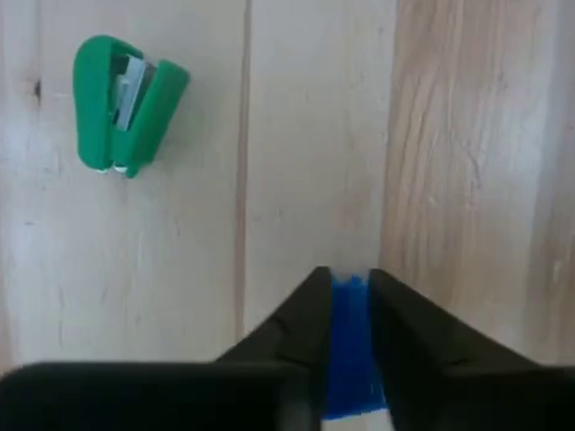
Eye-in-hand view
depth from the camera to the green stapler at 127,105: 120 millimetres.
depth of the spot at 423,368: 65 millimetres.
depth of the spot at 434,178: 114 millimetres.
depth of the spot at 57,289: 151 millimetres.
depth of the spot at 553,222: 108 millimetres.
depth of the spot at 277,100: 123 millimetres.
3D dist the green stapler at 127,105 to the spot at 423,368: 107 millimetres.
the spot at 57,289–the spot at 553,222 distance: 169 millimetres.
